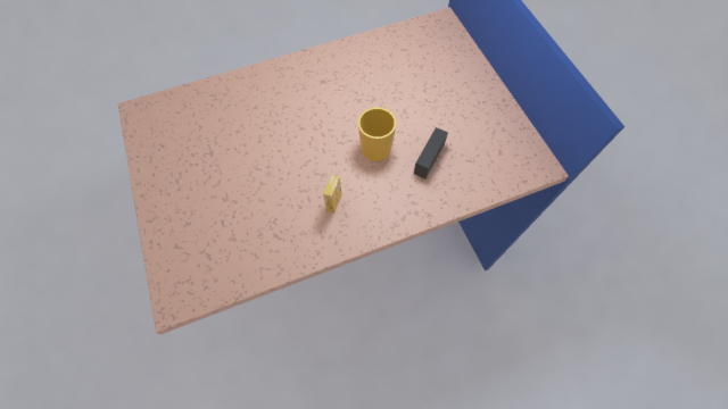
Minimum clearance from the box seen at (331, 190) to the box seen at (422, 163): 20.8 cm
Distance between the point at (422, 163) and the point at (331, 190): 26.0 cm
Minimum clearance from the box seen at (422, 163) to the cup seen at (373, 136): 8.3 cm
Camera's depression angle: 65 deg
